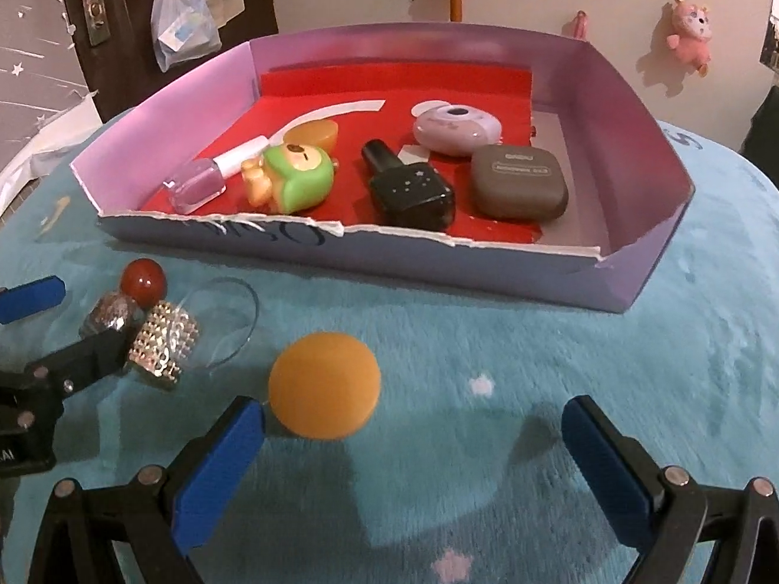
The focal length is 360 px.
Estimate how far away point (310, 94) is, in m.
0.291
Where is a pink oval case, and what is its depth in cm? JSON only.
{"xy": [454, 128], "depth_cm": 19.1}
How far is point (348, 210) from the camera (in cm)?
18.4
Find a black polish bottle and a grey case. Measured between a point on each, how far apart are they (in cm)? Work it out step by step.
Black polish bottle: at (411, 186), depth ≈ 16.1 cm
Grey case: at (520, 177), depth ≈ 16.4 cm
Difference in the image plane ≈ 5.3 cm
Depth difference = 16.4 − 16.1 = 0.3 cm
Distance = √(difference in the image plane² + depth difference²) = √(5.3² + 0.3²) = 5.3 cm
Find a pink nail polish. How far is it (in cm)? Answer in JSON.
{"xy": [200, 180], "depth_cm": 18.3}
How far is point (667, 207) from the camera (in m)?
0.102
